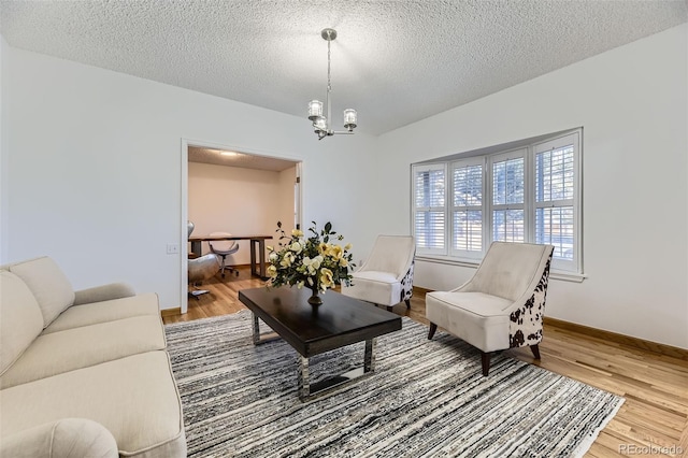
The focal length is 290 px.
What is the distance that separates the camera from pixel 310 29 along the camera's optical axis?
238cm

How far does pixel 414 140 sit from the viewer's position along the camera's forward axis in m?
4.60

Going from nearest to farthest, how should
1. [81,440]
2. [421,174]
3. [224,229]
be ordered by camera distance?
1. [81,440]
2. [421,174]
3. [224,229]

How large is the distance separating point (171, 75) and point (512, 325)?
13.3 feet

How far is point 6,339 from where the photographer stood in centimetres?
123

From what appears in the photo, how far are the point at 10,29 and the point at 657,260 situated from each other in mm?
5748

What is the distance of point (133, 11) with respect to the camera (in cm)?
220

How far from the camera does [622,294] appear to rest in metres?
2.63

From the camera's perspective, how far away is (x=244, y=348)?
245 centimetres

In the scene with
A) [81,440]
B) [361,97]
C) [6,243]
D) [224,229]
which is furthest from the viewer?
[224,229]

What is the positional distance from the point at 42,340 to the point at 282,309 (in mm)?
1280

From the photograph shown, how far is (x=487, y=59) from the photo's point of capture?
284 cm

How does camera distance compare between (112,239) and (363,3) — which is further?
(112,239)

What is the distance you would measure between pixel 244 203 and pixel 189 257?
2.45 meters

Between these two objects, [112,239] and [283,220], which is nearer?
[112,239]

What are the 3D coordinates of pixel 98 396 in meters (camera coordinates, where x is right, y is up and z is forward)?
(-0.87, -0.59, 1.04)

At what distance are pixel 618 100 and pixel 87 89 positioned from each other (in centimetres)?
512

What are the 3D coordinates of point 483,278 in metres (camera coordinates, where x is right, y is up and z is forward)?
(1.31, -0.47, 2.75)

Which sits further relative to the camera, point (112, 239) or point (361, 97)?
point (361, 97)

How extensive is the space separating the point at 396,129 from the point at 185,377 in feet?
14.5

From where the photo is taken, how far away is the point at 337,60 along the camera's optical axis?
2844mm

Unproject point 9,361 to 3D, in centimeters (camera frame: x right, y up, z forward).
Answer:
(-141, -56, 123)

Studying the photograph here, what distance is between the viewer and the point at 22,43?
261 cm
